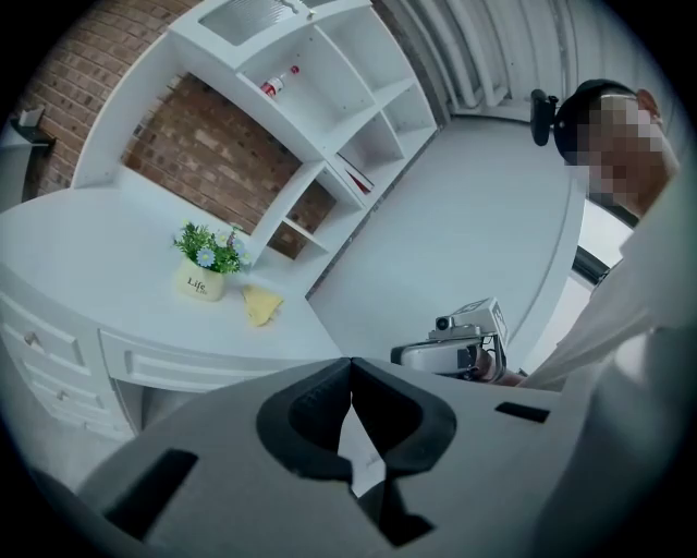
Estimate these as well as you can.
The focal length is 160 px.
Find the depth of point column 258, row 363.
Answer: Close to 12.8 inches.
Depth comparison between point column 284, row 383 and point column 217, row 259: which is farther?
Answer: Point column 217, row 259 is the more distant one.
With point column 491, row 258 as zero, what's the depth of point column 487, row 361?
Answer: Around -19.4 inches, I think.
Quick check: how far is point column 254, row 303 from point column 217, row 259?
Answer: 6.6 inches
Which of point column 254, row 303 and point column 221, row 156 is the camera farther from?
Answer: Point column 221, row 156 lies farther out.
